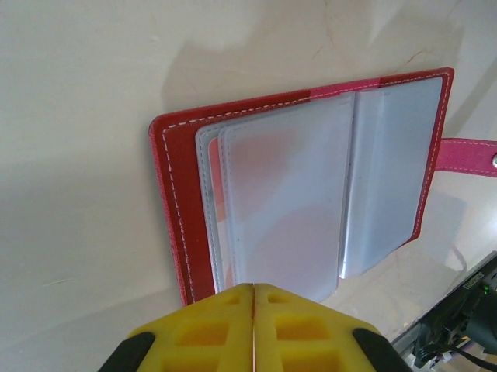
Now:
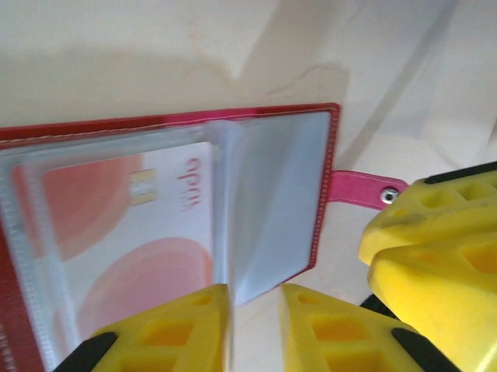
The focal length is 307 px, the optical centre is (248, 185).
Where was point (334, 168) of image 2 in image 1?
[442, 136]
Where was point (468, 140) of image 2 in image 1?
out of view
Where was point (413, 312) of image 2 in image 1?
out of view
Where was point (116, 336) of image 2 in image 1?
on the gripper
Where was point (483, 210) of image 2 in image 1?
out of view
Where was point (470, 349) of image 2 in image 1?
out of view
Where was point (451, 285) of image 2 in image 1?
out of view
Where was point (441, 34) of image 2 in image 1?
out of view
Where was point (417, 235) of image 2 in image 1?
out of view
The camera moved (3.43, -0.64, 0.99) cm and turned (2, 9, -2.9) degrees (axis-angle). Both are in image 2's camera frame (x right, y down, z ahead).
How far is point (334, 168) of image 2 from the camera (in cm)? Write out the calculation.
Same point in image 1: (442, 136)
Lens distortion: small
With the camera's turn undone = (442, 136) rotated by (-2, -9, 2.9) degrees = (381, 158)
Disparity in x = 381 − 334 = 47 px
Pixels from centre = 381 − 248 = 133 px
Depth = (focal length × move right − pixels from centre × move ahead) ÷ disparity = (307 × 3.43 − 133 × 0.99) ÷ 47 = (1053.01 − 131.67) ÷ 47 = 921.34 ÷ 47 = 19.6 cm
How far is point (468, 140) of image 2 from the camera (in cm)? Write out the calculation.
Same point in image 1: out of view, so can't triangulate
Depth by eye ≈ 37.8 cm
